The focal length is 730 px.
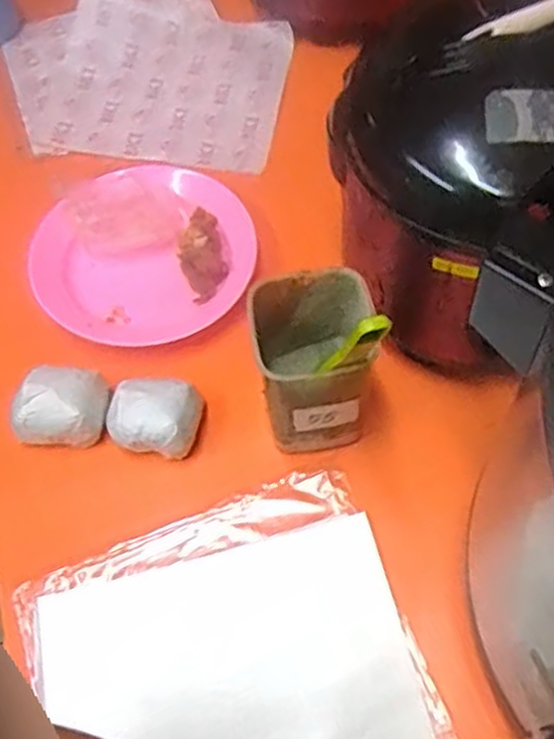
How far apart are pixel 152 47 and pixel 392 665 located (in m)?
0.79

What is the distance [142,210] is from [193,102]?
21.6cm

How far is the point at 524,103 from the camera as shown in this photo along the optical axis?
48.6cm

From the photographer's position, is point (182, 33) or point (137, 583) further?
point (182, 33)

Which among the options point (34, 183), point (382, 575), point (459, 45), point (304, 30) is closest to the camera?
point (459, 45)

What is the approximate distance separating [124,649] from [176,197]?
45.5 centimetres

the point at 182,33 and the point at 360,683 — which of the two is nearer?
the point at 360,683

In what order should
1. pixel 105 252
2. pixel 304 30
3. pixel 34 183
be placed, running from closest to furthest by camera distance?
1. pixel 105 252
2. pixel 34 183
3. pixel 304 30

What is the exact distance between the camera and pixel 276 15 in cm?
93.2

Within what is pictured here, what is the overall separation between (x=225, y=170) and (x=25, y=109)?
26.7 centimetres

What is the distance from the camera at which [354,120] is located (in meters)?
0.58

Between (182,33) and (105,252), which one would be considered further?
(182,33)

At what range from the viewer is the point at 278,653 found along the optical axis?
57.9 cm

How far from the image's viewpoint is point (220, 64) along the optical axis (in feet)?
3.03

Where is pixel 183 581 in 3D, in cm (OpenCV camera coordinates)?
(-7.6, 17.4, 60.6)

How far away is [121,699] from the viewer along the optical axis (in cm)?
57.1

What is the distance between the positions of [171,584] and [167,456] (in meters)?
0.11

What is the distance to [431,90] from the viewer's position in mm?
569

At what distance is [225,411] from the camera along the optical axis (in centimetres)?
67.3

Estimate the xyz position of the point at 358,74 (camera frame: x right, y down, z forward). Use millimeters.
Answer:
(66, -235, 572)

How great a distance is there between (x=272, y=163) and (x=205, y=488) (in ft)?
1.33

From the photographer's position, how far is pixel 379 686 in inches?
21.83

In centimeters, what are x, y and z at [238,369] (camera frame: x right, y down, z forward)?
(-3.5, -0.1, 68.3)
